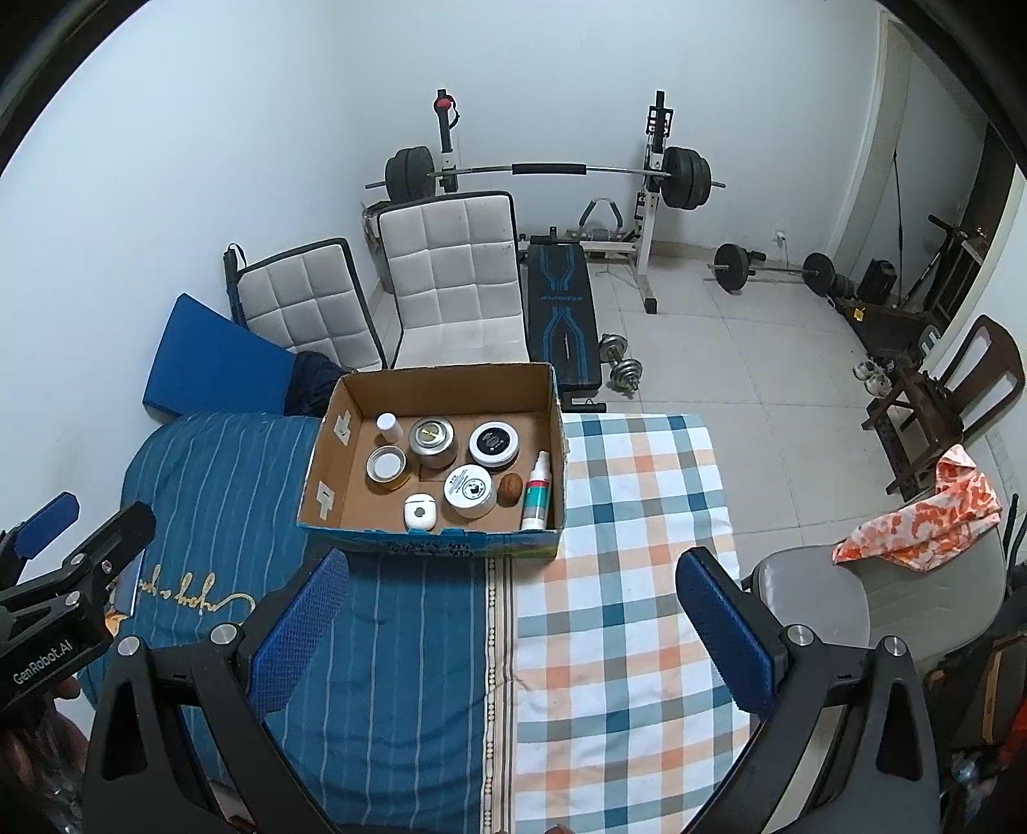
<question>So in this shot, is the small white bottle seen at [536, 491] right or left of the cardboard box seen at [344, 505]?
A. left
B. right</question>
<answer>B</answer>
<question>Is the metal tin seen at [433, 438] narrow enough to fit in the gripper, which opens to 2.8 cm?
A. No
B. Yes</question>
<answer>A</answer>
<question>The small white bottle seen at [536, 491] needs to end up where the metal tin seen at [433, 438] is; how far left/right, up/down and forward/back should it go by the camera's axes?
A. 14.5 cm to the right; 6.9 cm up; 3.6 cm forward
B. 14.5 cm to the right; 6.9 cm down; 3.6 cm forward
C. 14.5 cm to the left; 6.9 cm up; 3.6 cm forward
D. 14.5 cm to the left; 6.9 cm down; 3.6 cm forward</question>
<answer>C</answer>
